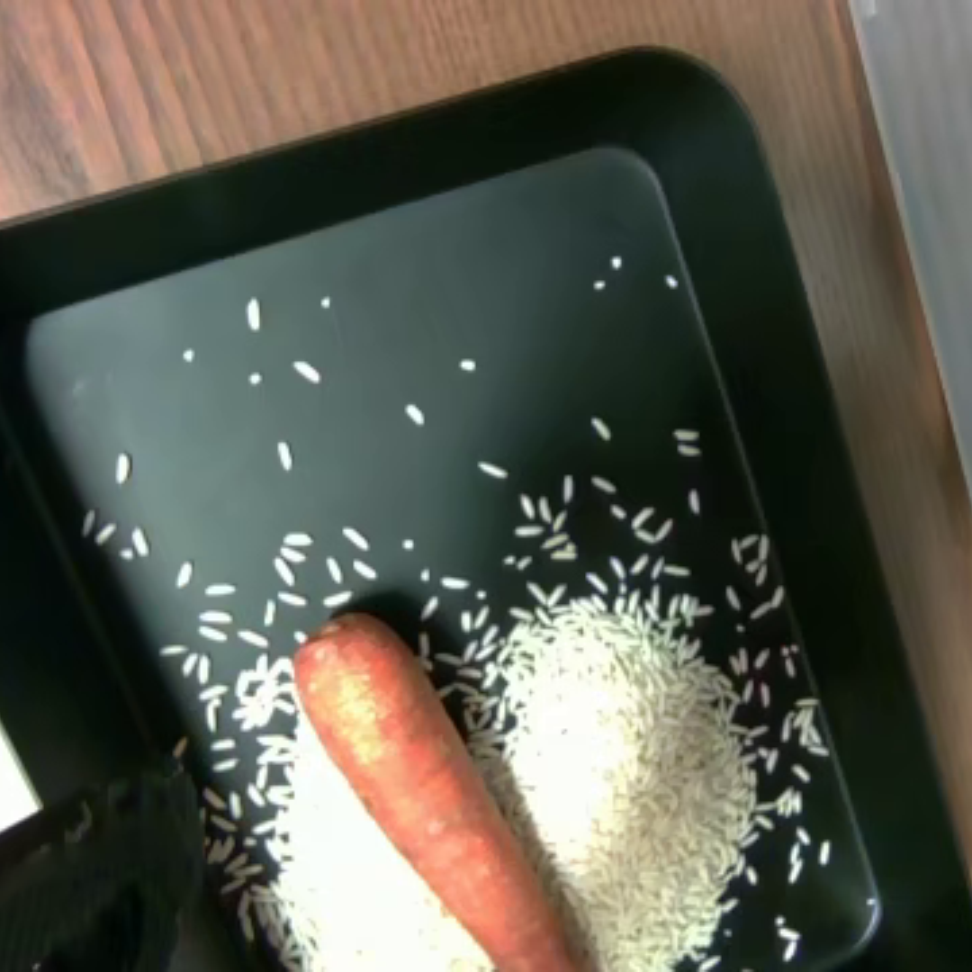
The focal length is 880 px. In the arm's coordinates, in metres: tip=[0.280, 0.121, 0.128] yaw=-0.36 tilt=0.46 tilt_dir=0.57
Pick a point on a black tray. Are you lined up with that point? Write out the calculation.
Black tray: at (419, 233)
Where the gripper would land: (446, 571)
Gap right in the image ≈ -0.006 m
Gap up in the image ≈ 0.084 m
Image right, in the arm's axes = (cos(yaw), sin(yaw)) = (cos(-0.36), sin(-0.36)) = (0.936, -0.352)
Image up, in the arm's axes = (-sin(yaw), cos(yaw)) = (0.352, 0.936)
Move = gap right × image right + gap up × image up = -0.006 × (0.936, -0.352) + 0.084 × (0.352, 0.936) = (0.024, 0.081) m
Target = tip + move = (0.280, 0.121) + (0.024, 0.081) = (0.304, 0.202) m
Distance to move = √(0.024² + 0.081²) = 0.084 m
Lined up (within 0.02 m)? 0.084 ≥ 0.02, so no
